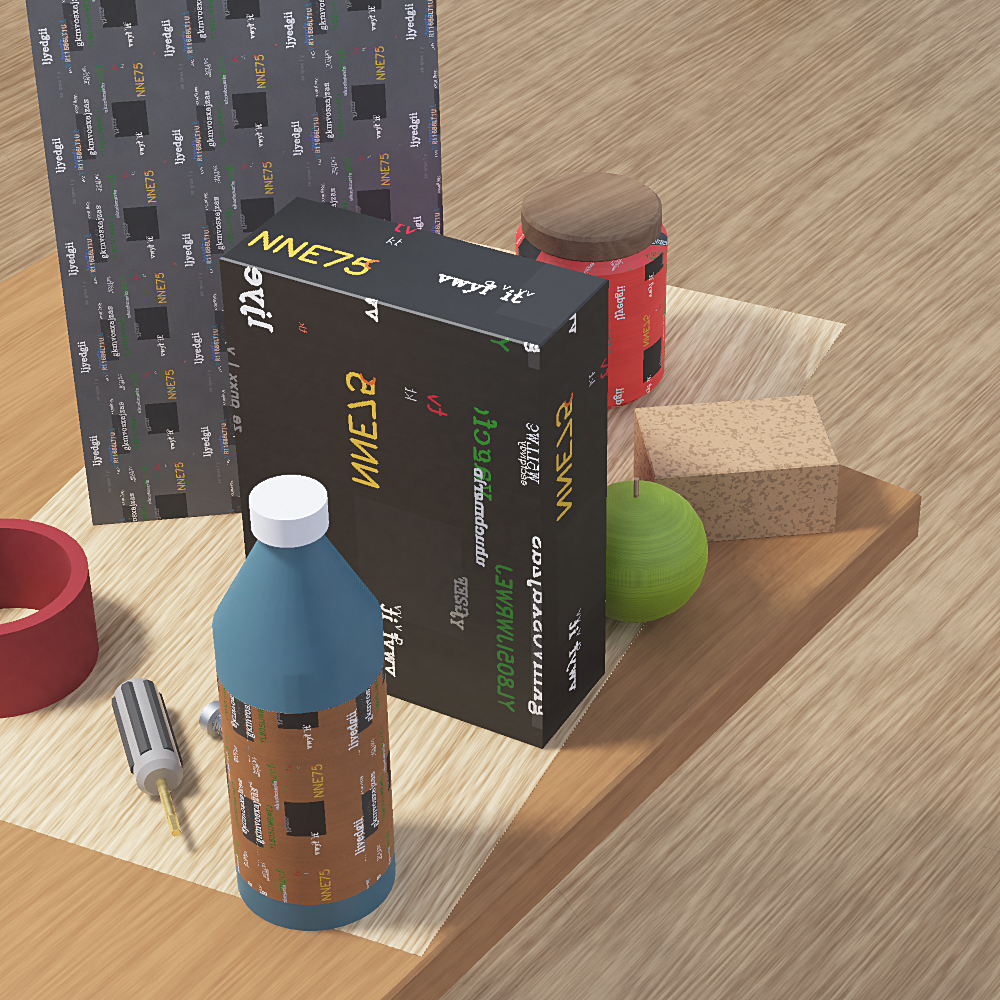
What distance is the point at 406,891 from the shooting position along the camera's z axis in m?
1.130

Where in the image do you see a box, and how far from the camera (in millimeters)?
(743,464), 1310 millimeters

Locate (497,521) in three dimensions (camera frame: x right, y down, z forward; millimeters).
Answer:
(-1, 9, 1141)

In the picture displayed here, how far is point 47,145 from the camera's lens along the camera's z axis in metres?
1.224

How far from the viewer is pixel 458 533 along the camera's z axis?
115.7cm

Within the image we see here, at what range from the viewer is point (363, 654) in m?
1.043

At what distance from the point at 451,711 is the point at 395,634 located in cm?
4.4

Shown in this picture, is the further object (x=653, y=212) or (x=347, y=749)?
(x=653, y=212)

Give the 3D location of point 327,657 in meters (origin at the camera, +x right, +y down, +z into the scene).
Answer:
(-0.067, 0.061, 1.033)

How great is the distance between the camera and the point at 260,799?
107.5 centimetres

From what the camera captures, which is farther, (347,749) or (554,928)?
(554,928)

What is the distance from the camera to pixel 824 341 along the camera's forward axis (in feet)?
4.860

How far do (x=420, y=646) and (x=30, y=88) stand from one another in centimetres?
222.8

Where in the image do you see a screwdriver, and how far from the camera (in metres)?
(149,742), 1.178 metres

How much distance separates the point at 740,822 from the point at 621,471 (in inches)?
33.79

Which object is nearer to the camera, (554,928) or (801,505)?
(801,505)

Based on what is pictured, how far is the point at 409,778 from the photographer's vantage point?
46.78 inches

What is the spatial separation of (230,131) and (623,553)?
0.267m

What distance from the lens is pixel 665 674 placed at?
4.088 feet
